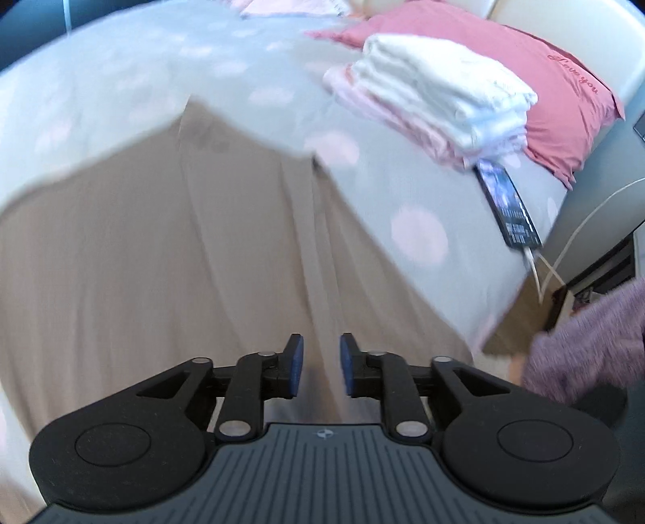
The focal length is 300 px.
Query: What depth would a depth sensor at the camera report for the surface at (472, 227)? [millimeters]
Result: ~320 mm.
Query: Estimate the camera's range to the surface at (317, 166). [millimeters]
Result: ~315 mm.
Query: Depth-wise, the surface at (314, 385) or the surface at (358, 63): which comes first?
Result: The surface at (314, 385).
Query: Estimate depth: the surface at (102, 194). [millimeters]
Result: ~245 mm.
